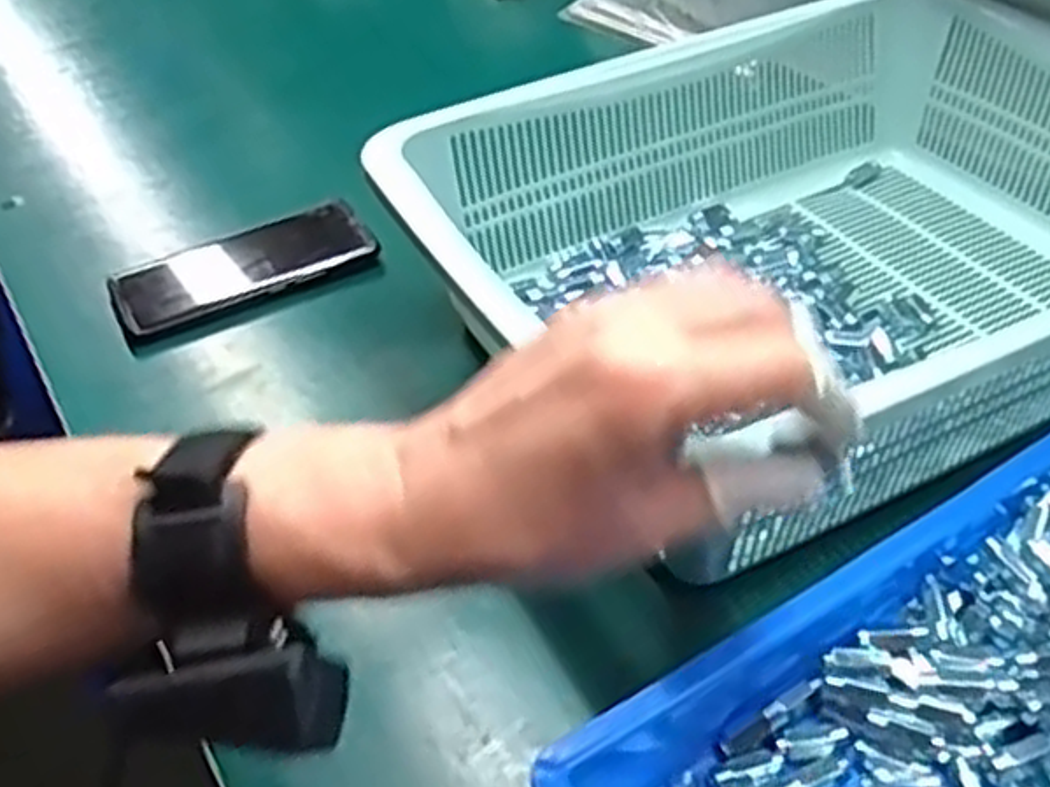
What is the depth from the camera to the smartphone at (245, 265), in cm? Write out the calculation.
Opposite edges: (116, 320), (370, 231)
Real size across the line of sight ≈ 17.5 cm
Size in the image = √((370 − 116)² + (320 − 231)²) = 269 px
Focal length ≈ 1120 px
Depth = focal length × real size / size in the image = 1120 × 17.5 / 269 = 72.9 cm
